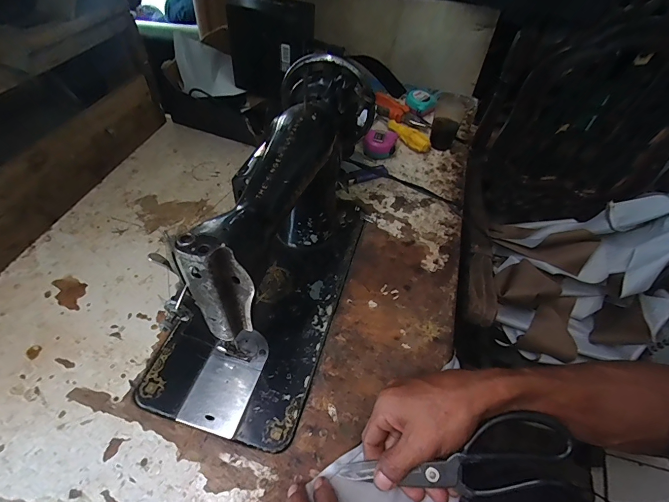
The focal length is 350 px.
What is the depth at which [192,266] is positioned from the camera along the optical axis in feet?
0.88

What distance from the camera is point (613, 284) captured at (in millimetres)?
830

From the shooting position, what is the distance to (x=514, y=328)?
843mm

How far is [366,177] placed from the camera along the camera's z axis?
60.4cm

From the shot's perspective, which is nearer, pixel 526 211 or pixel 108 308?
pixel 108 308

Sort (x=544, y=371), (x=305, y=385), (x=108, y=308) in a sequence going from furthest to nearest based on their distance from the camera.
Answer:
(x=108, y=308), (x=305, y=385), (x=544, y=371)

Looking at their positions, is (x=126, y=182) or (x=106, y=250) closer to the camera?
(x=106, y=250)

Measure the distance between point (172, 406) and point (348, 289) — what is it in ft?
0.80

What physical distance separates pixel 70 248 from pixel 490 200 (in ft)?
3.26

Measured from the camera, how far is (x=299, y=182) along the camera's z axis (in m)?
0.37

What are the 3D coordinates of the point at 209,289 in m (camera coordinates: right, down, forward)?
(-0.103, 0.031, 0.288)

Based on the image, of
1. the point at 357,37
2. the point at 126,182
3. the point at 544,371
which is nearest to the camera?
the point at 544,371

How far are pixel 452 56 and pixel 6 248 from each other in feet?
3.17

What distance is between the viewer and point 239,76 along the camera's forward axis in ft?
2.35

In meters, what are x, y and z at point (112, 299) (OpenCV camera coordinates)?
(-0.278, 0.061, 0.441)

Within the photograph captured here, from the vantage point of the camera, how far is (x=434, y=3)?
729mm

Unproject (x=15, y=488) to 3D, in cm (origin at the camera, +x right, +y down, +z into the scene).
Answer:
(-28.8, 21.4, 31.7)

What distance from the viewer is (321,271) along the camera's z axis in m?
0.49

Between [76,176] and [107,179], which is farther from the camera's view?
[76,176]

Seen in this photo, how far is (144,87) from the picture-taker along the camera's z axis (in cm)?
75.2

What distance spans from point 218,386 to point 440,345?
10.28 inches

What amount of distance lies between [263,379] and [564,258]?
0.81 m

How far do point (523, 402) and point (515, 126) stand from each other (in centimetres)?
79.3
